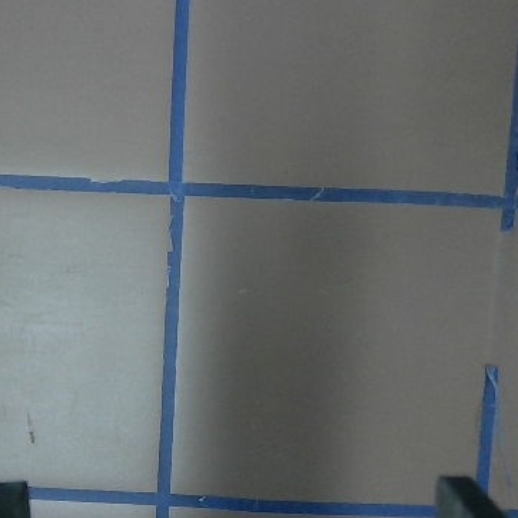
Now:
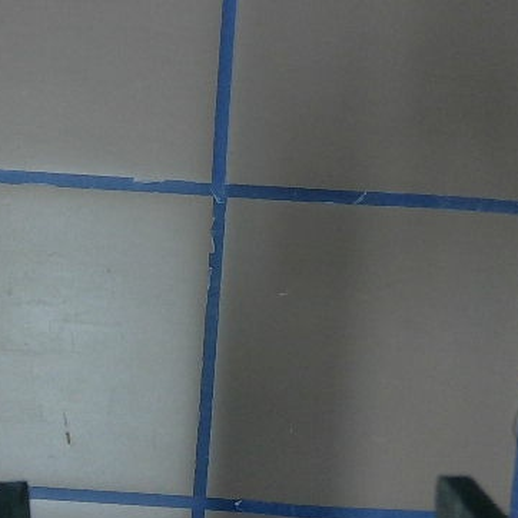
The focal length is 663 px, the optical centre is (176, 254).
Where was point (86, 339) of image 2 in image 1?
[48, 340]
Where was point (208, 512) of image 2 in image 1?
[172, 509]
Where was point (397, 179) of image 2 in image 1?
[354, 174]
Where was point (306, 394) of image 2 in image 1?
[268, 390]
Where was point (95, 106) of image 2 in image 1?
[50, 107]
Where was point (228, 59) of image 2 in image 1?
[182, 57]
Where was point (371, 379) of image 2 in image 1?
[332, 375]
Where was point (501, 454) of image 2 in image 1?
[464, 447]
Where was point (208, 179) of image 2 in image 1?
[164, 178]
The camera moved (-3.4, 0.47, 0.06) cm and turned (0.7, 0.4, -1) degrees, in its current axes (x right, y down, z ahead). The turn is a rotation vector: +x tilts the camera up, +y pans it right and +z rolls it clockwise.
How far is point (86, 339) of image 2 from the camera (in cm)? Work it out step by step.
Same point in image 1: (48, 340)
Lens distortion: small
Without the rotation = (48, 340) rotated by (-0.7, -0.4, 1) degrees = (41, 346)
Shift in x = 41 - 86 = -45 px
Pixels from centre = 41 - 176 = -135 px
Depth = (focal length * move right - pixels from centre * move ahead) / shift = (663 * (-3.4) - (-135) * 0.06) / (-45) = (-2254.2 - (-8.1)) / (-45) = -2246.1 / (-45) = 49.9 cm
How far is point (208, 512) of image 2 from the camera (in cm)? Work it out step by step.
Same point in image 1: (172, 509)
Lens distortion: small
Without the rotation = (172, 509) rotated by (-0.7, -0.4, 1) degrees = (163, 518)
Shift in x = 163 - 208 = -45 px
Pixels from centre = 163 - 176 = -13 px
Depth = (focal length * move right - pixels from centre * move ahead) / shift = (663 * (-3.4) - (-13) * 0.06) / (-45) = (-2254.2 - (-0.78)) / (-45) = -2253.42 / (-45) = 50.1 cm
